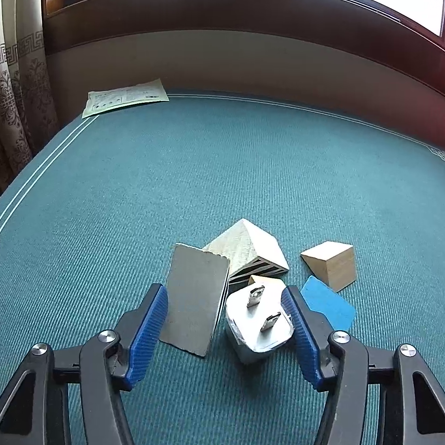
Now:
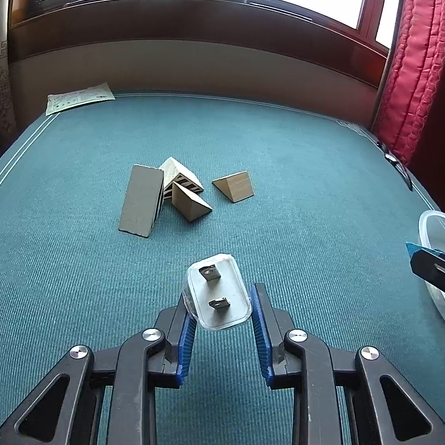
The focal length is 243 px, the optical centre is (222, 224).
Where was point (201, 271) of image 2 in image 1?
moved
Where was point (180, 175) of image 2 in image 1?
[257, 259]
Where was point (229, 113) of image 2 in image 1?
[314, 131]
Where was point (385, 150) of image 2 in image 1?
out of view
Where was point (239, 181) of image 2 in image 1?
[340, 263]
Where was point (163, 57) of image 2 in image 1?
[229, 52]
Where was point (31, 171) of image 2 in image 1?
[48, 202]
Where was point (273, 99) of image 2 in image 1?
[359, 112]
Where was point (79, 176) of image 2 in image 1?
[106, 223]
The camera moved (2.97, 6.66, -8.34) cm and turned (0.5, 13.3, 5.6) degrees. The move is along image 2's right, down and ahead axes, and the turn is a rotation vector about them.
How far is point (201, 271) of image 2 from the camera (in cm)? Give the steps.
Match in image 1: it moved, so can't triangulate
Depth by eye ≈ 9.8 cm
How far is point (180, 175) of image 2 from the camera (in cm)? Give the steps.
Match in image 1: (257, 259)
Lens distortion: small
Corrected for the turn = (257, 259) rotated by (-0.5, -13.3, -5.6) degrees = (204, 260)
Shift in y = 260 - 175 = 85 px
Pixels from centre = 260 - 224 = 36 px
Depth = (focal length × move down - pixels from centre × move ahead) / shift = (243 × 6.66 - 36 × (-8.34)) / 85 = (1618.38 - (-300.24)) / 85 = 1918.62 / 85 = 22.6 cm
